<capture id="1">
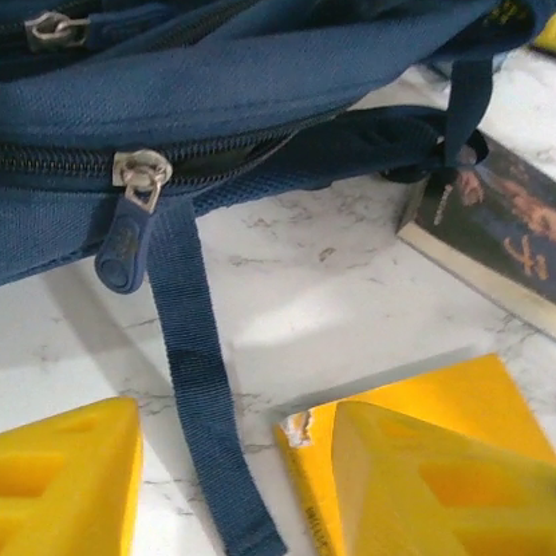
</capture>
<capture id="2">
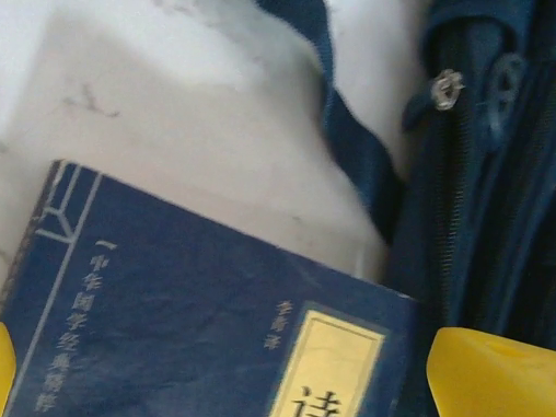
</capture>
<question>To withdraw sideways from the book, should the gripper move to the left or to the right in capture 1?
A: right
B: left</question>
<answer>B: left</answer>
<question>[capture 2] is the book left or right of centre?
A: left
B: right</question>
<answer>A: left</answer>
